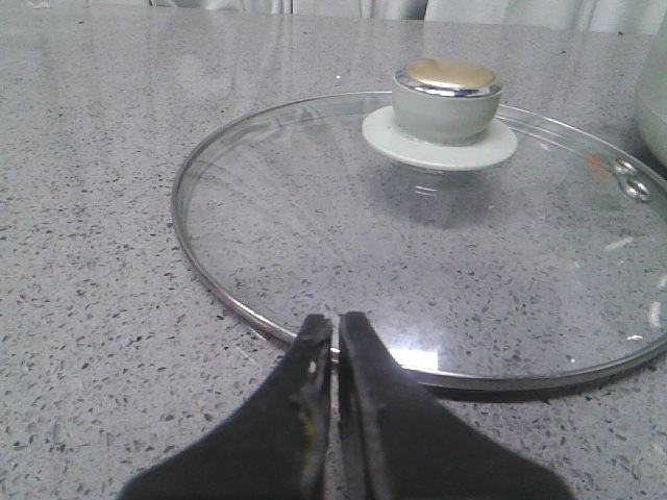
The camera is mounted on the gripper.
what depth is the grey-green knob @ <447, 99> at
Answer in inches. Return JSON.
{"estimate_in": 8.3}

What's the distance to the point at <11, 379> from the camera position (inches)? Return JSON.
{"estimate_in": 6.3}

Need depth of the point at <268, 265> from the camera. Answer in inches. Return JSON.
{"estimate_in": 8.3}

